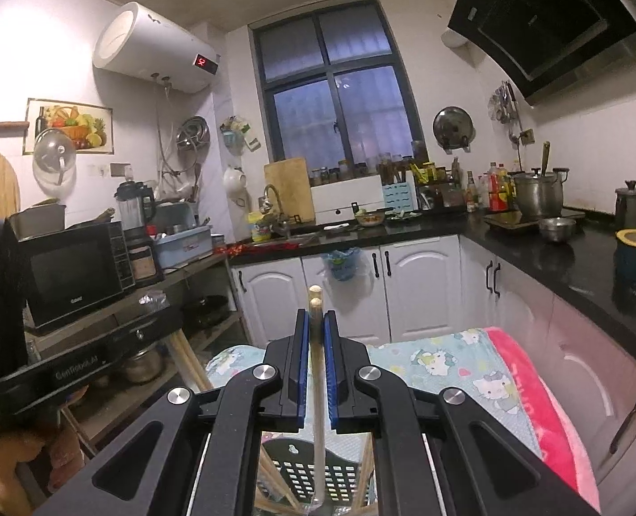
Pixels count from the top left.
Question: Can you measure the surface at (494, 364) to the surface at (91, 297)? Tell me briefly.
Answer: About 3.7 ft, straight-line.

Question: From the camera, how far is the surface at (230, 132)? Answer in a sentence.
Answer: It's 5.7 ft away.

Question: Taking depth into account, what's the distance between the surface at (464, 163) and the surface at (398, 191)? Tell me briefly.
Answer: approx 1.7 ft

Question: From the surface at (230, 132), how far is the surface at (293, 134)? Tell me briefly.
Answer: Estimated: 1.7 ft.

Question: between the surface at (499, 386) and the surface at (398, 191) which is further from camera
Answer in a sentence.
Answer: That's the surface at (398, 191).

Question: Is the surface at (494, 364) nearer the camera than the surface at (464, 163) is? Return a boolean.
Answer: true

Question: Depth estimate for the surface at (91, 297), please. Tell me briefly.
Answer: 2.2 ft.

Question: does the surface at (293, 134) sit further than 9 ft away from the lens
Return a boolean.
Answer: false

